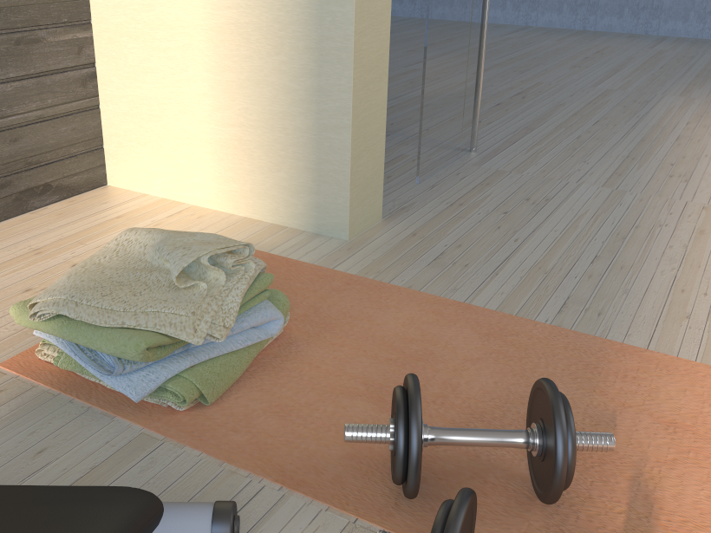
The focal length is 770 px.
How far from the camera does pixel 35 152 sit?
7.04 feet

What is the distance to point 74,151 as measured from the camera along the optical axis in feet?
7.44

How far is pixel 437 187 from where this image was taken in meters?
2.48

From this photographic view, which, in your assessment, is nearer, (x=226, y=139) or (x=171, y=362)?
(x=171, y=362)

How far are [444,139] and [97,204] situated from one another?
1139mm

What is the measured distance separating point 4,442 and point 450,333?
86cm

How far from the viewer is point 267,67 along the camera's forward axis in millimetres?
1977

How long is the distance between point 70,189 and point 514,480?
1.66 m

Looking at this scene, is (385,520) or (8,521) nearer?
(8,521)

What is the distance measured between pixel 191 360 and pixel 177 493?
26 centimetres

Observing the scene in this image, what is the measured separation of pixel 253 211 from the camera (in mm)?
2166

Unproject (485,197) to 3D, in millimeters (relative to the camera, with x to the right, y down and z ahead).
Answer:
(403, -217, 2408)

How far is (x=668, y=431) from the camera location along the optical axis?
4.30ft

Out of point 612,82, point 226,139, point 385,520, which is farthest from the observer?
point 612,82

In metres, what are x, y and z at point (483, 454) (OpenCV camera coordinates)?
(0.20, 0.30, 1.23)

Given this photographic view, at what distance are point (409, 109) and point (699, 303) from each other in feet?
4.91

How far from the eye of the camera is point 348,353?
151 cm

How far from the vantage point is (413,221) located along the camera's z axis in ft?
7.20

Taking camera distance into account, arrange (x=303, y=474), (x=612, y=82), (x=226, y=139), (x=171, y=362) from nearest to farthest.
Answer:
(x=303, y=474) < (x=171, y=362) < (x=226, y=139) < (x=612, y=82)

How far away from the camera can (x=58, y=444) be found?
122cm

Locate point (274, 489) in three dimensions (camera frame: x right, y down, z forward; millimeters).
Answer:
(-120, 329, 1144)

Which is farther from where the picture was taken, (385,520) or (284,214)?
(284,214)

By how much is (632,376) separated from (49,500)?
3.45 ft
